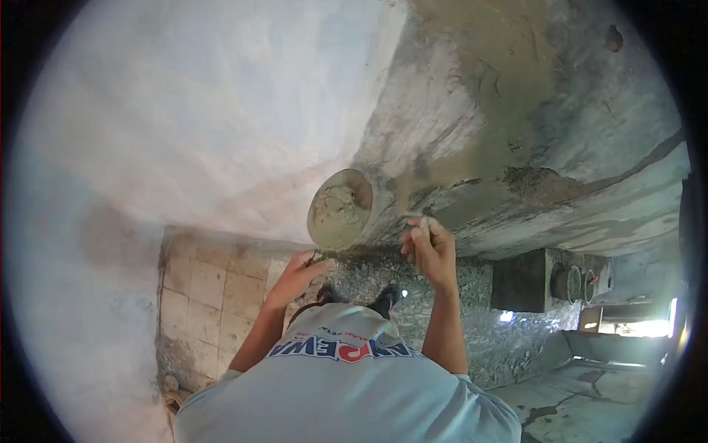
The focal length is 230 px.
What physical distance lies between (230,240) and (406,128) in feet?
4.78

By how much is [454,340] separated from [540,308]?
1.28 meters

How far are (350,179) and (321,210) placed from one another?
0.308ft

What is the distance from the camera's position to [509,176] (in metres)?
0.44

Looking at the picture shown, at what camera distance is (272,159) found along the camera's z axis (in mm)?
476

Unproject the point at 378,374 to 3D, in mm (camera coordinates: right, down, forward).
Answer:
(30, 163, 220)

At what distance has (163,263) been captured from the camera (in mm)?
1294

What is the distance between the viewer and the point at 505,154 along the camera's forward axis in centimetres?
36.0

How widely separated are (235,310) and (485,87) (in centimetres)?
171.7

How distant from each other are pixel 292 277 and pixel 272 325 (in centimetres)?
10.9

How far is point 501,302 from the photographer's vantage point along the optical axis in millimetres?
1359

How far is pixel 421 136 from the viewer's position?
14.38 inches

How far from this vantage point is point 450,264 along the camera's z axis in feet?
1.27

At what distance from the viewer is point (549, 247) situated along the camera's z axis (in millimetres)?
1058

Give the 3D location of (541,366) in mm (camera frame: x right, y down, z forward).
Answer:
(2095, 1496, 1466)

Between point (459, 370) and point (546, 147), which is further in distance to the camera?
point (459, 370)

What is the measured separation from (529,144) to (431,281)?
32.8cm

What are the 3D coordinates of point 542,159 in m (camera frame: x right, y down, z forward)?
(0.403, -0.150, 0.333)

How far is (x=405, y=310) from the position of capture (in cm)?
147.7
